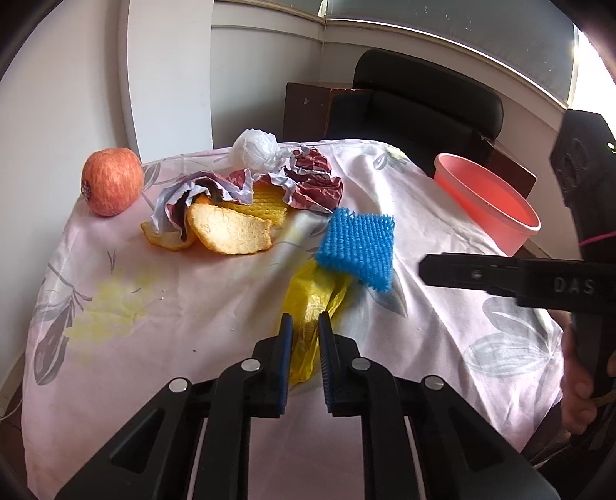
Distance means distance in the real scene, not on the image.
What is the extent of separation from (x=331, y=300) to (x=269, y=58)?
1.30m

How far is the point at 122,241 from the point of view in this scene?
0.18 meters

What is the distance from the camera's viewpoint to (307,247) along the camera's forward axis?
196 mm

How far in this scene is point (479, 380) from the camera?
12.3 centimetres

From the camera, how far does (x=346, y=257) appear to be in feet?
0.49

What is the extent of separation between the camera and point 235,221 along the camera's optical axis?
0.19 m

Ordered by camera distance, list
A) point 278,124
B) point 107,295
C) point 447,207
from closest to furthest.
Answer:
1. point 107,295
2. point 447,207
3. point 278,124

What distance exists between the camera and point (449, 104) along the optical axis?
80.0 centimetres

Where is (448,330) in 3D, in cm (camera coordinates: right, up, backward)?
(10.8, -5.3, -15.2)

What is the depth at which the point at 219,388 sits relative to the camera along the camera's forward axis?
2.51 inches

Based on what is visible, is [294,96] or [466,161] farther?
[294,96]

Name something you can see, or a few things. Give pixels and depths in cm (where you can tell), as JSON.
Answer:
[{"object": "tabletop", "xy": [192, 307], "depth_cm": 14.6}, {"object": "blue foam net", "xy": [357, 250]}]

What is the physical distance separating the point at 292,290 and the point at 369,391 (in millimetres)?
87

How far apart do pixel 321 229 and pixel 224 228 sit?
0.09 meters

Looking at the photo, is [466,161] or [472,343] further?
[466,161]

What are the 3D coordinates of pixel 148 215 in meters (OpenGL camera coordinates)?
(-0.166, 0.048, -0.207)

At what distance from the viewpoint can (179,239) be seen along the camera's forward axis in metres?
0.17

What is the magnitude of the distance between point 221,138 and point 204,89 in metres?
0.46
